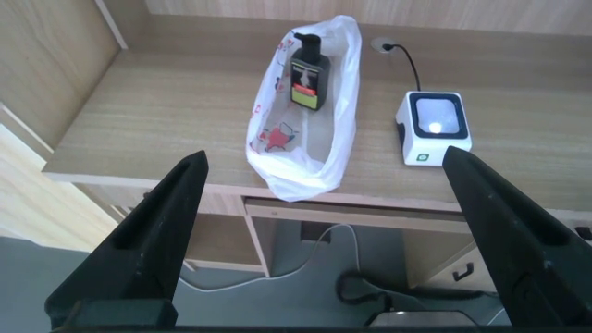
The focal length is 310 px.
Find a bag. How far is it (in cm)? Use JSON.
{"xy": [299, 137], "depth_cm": 53.5}
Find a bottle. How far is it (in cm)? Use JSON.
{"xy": [309, 63], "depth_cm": 49.9}
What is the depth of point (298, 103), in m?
0.58
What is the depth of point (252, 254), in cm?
102.9
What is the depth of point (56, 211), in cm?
77.3
